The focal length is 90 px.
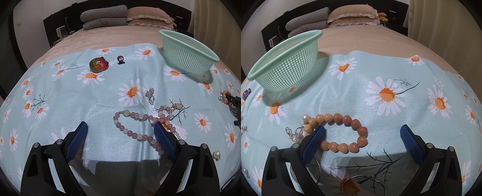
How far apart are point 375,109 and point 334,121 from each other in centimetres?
5.3

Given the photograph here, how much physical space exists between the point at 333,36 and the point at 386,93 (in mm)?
457

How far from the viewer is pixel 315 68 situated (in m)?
0.18

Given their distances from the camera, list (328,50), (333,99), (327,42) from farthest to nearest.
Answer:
(327,42)
(328,50)
(333,99)

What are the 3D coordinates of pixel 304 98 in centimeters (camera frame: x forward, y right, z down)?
(13.0, -9.2, -0.3)

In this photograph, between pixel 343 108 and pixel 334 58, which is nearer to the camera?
pixel 343 108

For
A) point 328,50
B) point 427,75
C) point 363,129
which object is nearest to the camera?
point 363,129

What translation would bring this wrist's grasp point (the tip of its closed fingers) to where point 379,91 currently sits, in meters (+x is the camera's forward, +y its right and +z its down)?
(0.002, 0.025, -0.049)

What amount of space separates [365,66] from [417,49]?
0.31 meters

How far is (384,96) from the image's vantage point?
0.415ft

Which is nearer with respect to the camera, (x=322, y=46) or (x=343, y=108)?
(x=343, y=108)

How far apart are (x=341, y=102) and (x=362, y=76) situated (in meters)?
0.06

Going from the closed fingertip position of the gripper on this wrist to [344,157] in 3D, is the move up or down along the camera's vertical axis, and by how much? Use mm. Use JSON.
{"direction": "down", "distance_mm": 23}

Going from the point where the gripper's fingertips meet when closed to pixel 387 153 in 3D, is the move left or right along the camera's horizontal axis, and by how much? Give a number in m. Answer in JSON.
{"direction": "right", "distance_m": 0.026}

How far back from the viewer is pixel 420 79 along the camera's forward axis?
14.7cm

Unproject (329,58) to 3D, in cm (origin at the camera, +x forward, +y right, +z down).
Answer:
(19.2, -7.2, -9.6)

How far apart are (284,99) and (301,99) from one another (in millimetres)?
45

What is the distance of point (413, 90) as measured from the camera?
0.432ft

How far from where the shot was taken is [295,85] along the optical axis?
0.15 metres

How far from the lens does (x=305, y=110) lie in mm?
117

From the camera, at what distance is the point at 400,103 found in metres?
0.12

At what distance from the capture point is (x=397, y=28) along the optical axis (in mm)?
1063

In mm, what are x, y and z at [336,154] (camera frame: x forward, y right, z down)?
(84, -25, 57)

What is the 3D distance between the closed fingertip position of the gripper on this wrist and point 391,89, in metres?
0.07

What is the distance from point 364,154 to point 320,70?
6.54 inches

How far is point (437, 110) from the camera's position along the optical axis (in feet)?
0.36
